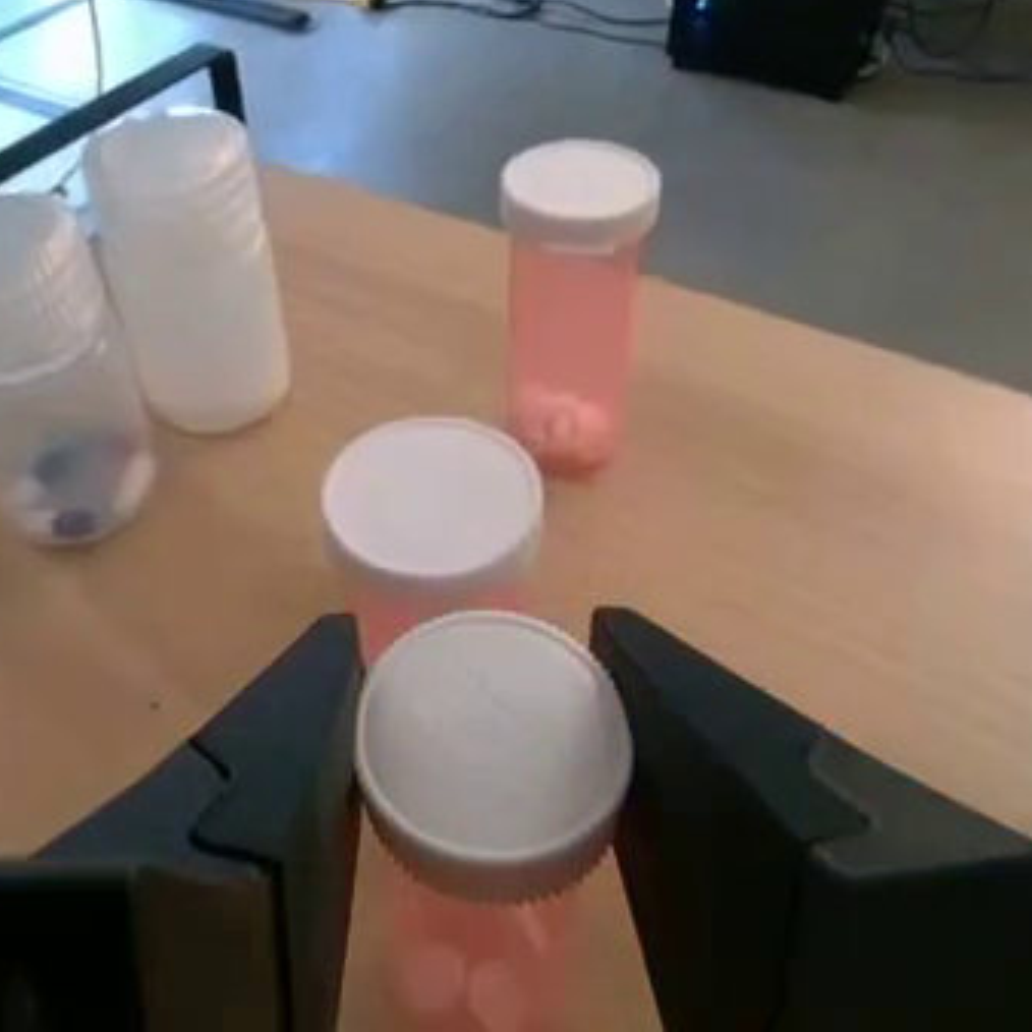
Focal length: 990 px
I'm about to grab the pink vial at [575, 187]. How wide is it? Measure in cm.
2.2 cm
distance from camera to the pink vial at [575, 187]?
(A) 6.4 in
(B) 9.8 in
A
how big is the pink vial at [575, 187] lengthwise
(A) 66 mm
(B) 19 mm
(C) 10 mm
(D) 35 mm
A
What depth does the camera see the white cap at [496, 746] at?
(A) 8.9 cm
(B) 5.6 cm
A
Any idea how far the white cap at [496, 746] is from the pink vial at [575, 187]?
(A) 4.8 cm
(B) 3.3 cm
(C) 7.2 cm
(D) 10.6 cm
D
